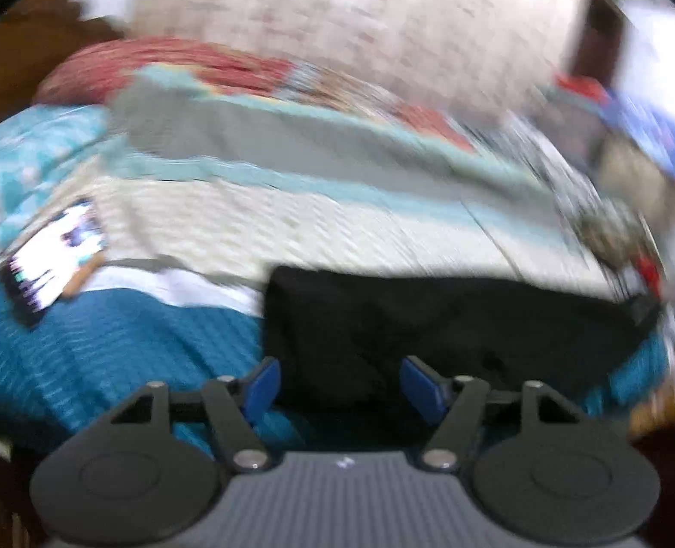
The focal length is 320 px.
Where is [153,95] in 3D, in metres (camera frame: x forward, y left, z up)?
(0.602, 0.455, 0.445)

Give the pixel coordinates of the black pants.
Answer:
[445,325]

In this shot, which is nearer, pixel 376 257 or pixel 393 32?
pixel 376 257

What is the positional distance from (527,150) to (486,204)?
74.9 centimetres

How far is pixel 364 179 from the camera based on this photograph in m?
0.715

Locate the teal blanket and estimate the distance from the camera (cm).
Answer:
(123, 350), 22.2 cm

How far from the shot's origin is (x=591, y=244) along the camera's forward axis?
2.405ft

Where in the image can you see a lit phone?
(54,260)

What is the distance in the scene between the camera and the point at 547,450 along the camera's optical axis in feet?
0.170

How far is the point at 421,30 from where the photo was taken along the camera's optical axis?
1.179m

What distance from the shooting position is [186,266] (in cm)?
32.3

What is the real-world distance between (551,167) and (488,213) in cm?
70.4

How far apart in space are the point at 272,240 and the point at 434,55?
146.7cm

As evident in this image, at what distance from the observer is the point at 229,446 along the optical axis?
0.060m

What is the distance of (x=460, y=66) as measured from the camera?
1.315m

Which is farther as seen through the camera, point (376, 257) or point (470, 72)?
point (470, 72)

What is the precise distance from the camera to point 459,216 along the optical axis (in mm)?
691

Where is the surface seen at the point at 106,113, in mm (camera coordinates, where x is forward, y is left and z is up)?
(533, 543, 385)

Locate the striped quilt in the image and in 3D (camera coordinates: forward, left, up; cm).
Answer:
(316, 200), at (55.8, 3.8, 13.0)

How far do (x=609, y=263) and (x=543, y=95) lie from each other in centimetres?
119.8

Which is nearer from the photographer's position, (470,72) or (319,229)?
(319,229)
